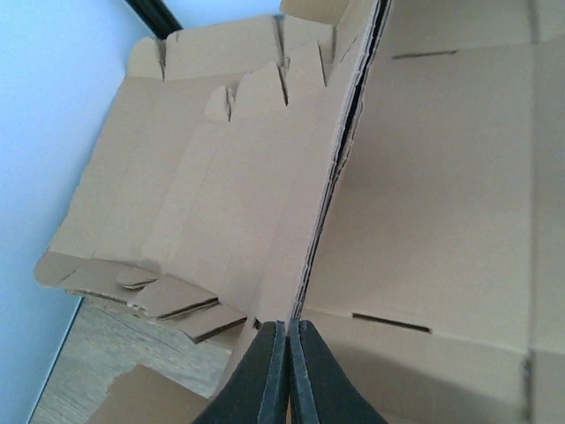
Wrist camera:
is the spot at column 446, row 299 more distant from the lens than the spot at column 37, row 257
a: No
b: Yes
a
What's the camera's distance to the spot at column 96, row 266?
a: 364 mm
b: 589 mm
a
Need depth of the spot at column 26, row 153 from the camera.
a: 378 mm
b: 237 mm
a
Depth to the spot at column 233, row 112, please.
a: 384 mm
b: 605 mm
a
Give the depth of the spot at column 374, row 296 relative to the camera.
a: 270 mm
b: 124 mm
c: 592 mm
a
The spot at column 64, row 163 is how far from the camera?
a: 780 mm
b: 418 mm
b
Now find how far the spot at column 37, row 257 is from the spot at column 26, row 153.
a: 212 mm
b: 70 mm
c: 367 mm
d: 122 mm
d
